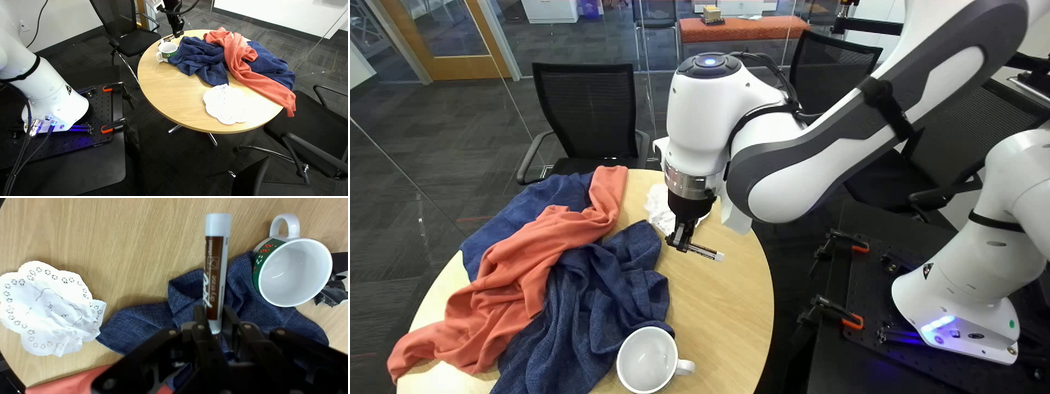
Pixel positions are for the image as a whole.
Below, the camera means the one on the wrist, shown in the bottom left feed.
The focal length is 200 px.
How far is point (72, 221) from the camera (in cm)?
36.2
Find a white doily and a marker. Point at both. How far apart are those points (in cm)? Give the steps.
White doily: pixel (51, 307), depth ≈ 42.3 cm
Marker: pixel (214, 277), depth ≈ 15.2 cm
Offset across the image ≈ 29.5 cm
Depth offset = 42.3 - 15.2 = 27.1 cm
Straight-line distance = sqrt(offset across the image^2 + depth offset^2) = sqrt(29.5^2 + 27.1^2) = 40.1 cm
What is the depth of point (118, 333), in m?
0.453
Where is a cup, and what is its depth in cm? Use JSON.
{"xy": [296, 272], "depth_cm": 39.1}
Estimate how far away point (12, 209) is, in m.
0.352
